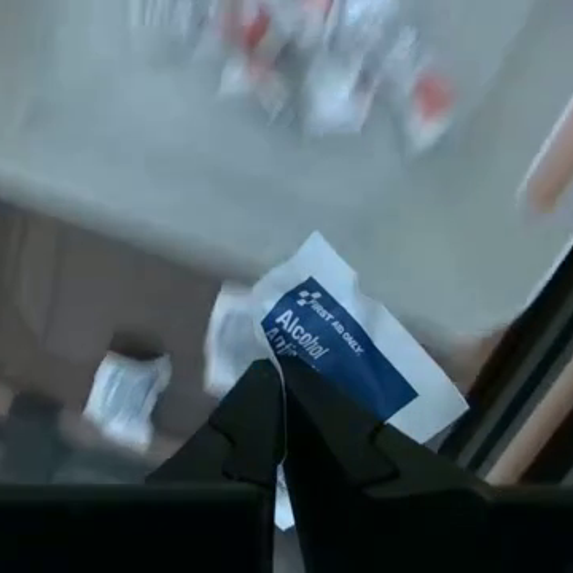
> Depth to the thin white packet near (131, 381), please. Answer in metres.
0.245
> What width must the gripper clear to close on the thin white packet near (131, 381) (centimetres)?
3.2
